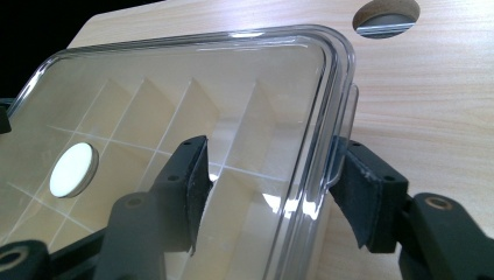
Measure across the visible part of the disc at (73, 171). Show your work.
Real size ~ 3.5 cm
Opposite edges: (51, 193), (96, 149)
Size in pixels = sqrt((96 - 51)**2 + (193 - 149)**2) = 63 px
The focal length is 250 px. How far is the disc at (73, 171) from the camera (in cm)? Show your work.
Depth = focal length * real size / size in pixels = 250 * 3.5 / 63 = 13.9 cm
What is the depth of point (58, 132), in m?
0.248
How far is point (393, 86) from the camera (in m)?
0.180
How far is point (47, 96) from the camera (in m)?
0.250
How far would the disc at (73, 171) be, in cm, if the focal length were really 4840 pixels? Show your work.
Depth = focal length * real size / size in pixels = 4840 * 3.5 / 63 = 268.9 cm
